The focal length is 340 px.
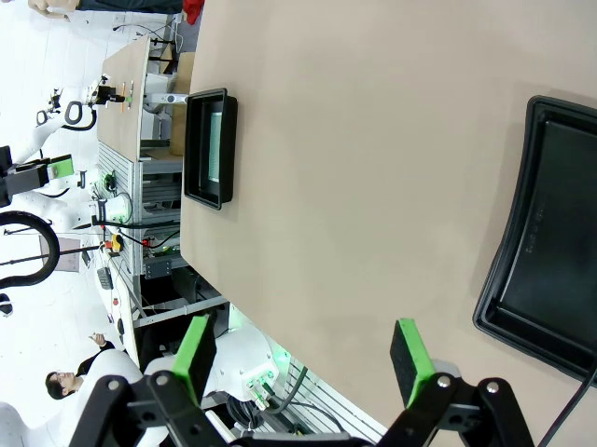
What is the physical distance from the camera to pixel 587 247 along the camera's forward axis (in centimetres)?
19.0

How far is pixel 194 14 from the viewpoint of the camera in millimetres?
2342

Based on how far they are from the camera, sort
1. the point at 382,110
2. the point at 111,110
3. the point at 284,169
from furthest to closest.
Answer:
the point at 111,110, the point at 284,169, the point at 382,110

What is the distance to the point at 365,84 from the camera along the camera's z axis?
1.065 ft

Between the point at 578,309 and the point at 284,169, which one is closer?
the point at 578,309

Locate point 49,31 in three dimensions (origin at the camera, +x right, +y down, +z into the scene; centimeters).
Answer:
(-212.0, -170.9, 187.5)

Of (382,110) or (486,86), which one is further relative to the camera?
(382,110)

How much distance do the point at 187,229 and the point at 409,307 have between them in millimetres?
500

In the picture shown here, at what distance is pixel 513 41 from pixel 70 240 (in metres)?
2.736

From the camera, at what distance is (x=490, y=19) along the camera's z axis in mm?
215

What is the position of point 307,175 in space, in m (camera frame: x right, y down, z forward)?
(0.010, -0.069, 0.404)

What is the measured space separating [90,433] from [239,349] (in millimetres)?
688

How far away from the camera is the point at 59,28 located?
1.931 m

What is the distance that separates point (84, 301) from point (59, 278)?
14.50 inches

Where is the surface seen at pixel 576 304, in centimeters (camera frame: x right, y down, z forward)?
(22.5, 5.9, 19.9)

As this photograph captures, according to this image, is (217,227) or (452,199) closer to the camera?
(452,199)

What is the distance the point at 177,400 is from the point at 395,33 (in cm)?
34.7

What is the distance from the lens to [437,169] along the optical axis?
0.931ft

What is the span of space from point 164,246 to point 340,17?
6.514ft

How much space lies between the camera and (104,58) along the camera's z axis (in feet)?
7.735

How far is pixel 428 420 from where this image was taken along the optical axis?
7.3cm

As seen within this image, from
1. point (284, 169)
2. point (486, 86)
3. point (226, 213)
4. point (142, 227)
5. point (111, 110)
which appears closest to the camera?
point (486, 86)

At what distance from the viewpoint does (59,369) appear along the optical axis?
2.699 m
